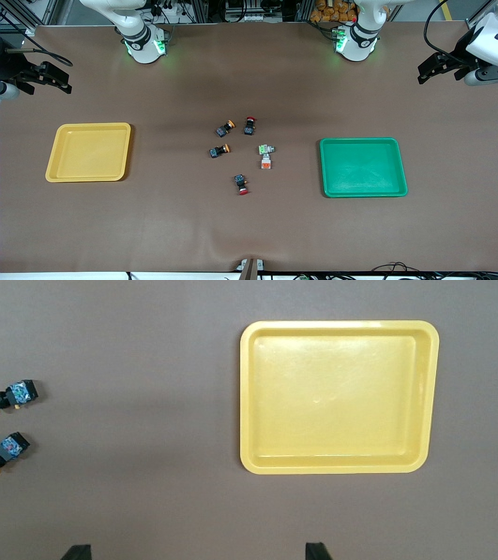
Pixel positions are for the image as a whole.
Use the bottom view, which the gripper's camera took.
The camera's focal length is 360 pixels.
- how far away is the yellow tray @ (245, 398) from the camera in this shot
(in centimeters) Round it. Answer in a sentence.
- The distance between the lens and the yellow tray @ (245, 398) is 62 centimeters.
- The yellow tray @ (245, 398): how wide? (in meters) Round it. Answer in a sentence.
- The yellow tray @ (245, 398) is roughly 0.34 meters across.
